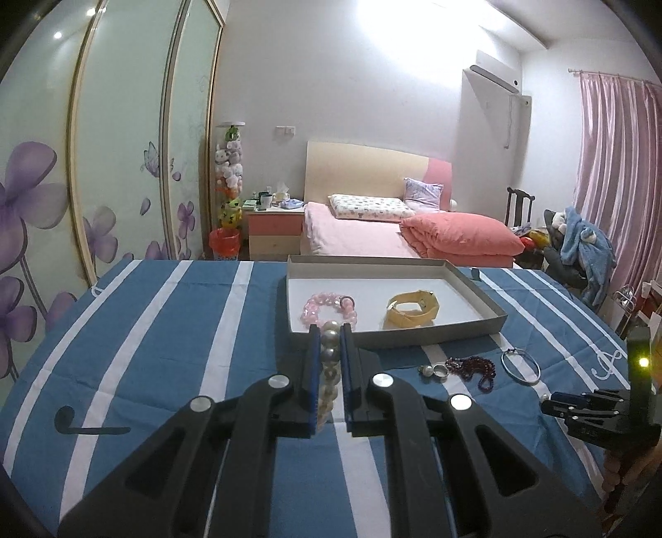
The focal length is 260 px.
**i need the depth for the spot at [414, 113]
I need it in feet. Tell me briefly.**
The spot at [414, 113] is at a depth of 6.7 feet.

**How far is the spot at [490, 169] located from the spot at [463, 256] in feet? Answer in a sentence.**
A straight line from the spot at [490, 169] to the spot at [463, 256] would be 6.4 feet long.

**Checking: how far is the spot at [490, 169] from my camera right now in feet? Answer in a sentence.**
From the lens, the spot at [490, 169] is about 7.8 feet away.

**What's the range from the camera to the spot at [267, 92] in feet? Answer in a sentence.**
The camera is separated from the spot at [267, 92] by 5.8 feet.

